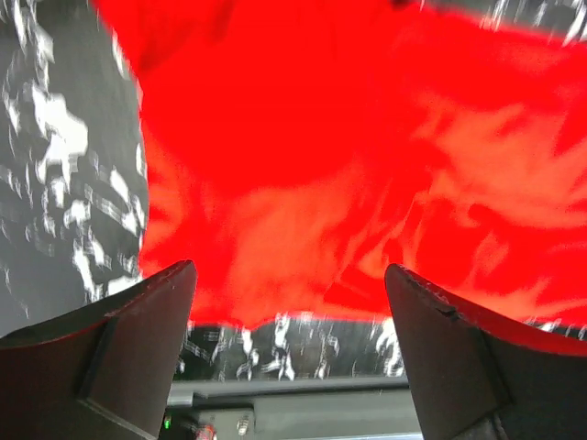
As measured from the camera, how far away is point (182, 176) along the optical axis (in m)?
0.23

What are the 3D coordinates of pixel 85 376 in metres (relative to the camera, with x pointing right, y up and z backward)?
(-0.041, -0.030, -0.070)

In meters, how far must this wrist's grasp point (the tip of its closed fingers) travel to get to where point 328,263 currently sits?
0.13

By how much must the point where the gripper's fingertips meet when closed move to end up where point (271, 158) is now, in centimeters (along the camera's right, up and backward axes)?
(-1.3, 6.0, -7.4)

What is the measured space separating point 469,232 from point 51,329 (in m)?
0.26

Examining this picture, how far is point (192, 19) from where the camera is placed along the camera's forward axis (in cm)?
17.9

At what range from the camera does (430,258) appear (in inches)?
10.61

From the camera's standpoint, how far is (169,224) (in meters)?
0.25

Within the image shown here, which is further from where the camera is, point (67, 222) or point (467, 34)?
point (67, 222)

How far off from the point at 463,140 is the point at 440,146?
0.01 metres

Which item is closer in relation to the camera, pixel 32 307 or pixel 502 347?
pixel 502 347

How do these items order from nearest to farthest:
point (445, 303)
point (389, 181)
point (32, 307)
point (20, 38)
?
point (445, 303) < point (20, 38) < point (389, 181) < point (32, 307)

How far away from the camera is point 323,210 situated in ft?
0.80

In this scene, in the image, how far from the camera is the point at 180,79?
0.20 m

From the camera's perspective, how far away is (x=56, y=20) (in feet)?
0.58

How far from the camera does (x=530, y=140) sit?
23.0 cm

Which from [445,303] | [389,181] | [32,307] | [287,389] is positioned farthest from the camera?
[287,389]

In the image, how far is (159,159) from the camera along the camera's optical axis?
22.3cm

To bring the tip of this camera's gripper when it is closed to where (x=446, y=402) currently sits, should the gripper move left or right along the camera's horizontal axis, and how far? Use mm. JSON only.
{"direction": "right", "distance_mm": 40}

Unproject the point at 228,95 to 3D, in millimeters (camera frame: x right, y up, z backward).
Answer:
(-37, 72, -202)

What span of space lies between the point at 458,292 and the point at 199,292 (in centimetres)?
20.6

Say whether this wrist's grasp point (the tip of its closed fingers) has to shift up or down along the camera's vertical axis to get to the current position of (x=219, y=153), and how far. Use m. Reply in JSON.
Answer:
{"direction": "up", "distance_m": 0.062}

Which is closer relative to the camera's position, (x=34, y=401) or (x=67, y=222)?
(x=34, y=401)

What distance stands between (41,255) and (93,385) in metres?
0.25

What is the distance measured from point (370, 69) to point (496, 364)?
6.79 inches

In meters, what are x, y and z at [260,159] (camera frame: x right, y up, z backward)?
(-0.021, 0.040, -0.223)

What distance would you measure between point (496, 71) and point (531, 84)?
1.00 inches
